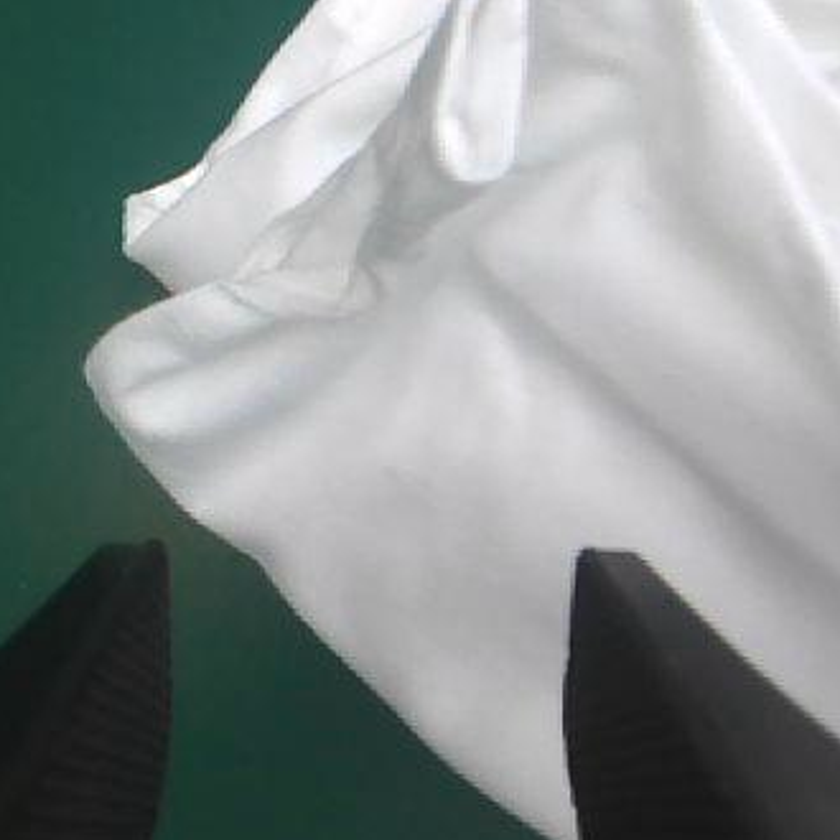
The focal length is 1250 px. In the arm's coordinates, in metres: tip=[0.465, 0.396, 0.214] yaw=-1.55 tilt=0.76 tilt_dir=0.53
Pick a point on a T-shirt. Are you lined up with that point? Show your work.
T-shirt: at (660, 263)
Going straight down, the gripper lands at: (614, 654)
Offset right in the image ≈ 0.012 m
Offset up in the image ≈ 0.067 m
Image right, in the arm's axes = (cos(yaw), sin(yaw)) = (cos(-1.55), sin(-1.55)) = (0.021, -1.000)
Image up, in the arm's axes = (-sin(yaw), cos(yaw)) = (1.000, 0.021)
Move = offset right × image right + offset up × image up = 0.012 × (0.021, -1.000) + 0.067 × (1.000, 0.021) = (0.067, -0.011) m
Target = tip + move = (0.465, 0.396) + (0.067, -0.011) = (0.532, 0.385) m
Distance to move = √(0.067² + (-0.011)²) = 0.068 m
Lined up (within 0.02 m)? 0.068 ≥ 0.02, so no
